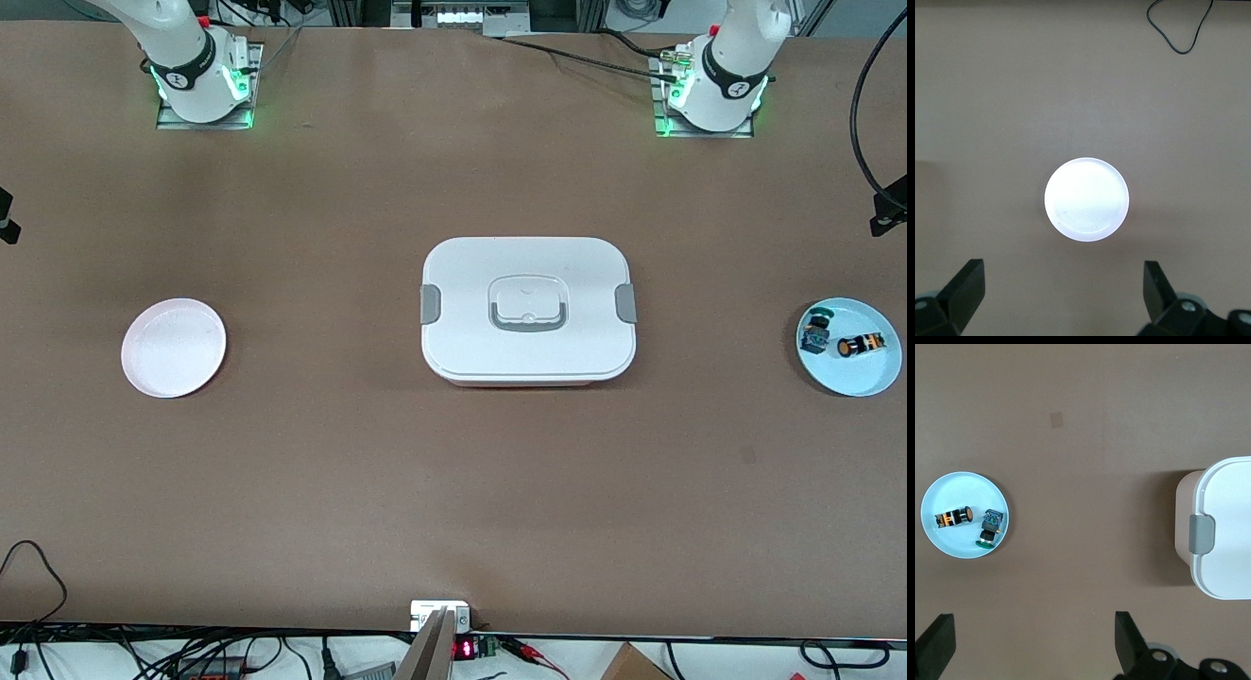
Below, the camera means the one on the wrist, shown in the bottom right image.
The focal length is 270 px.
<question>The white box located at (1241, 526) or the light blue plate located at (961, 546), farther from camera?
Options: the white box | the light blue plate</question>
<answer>the light blue plate</answer>
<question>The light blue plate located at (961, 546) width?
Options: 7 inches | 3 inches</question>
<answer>7 inches</answer>
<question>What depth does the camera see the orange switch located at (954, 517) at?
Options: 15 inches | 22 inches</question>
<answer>22 inches</answer>
